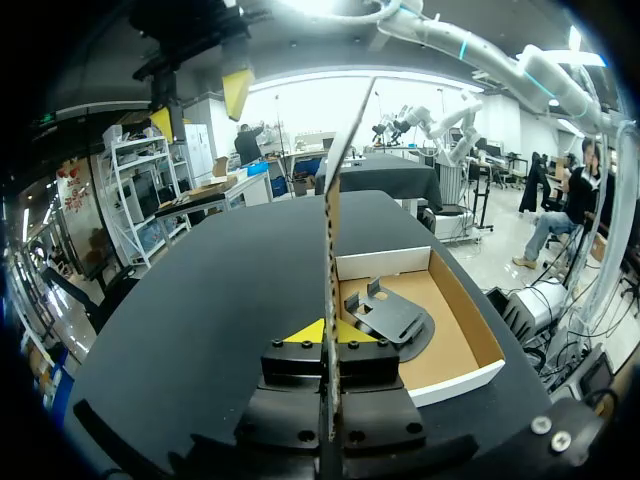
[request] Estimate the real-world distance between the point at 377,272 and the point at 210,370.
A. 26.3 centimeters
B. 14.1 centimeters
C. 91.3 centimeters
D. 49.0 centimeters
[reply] A.
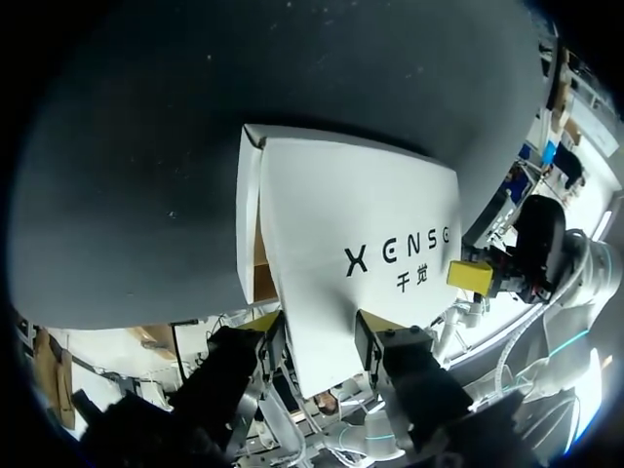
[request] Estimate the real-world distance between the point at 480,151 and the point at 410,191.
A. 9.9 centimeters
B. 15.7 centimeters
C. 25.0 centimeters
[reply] C.
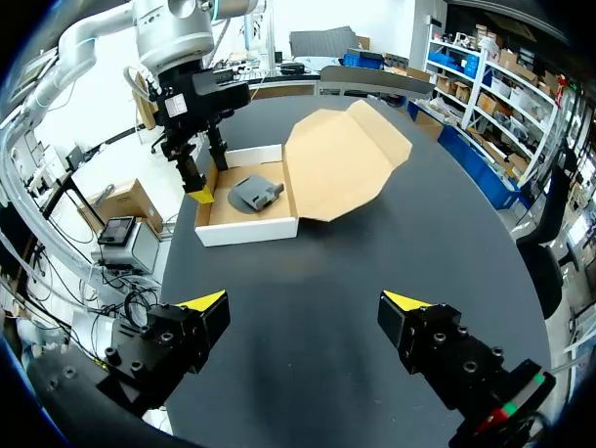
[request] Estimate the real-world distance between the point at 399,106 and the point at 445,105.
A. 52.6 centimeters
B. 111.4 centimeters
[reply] B.
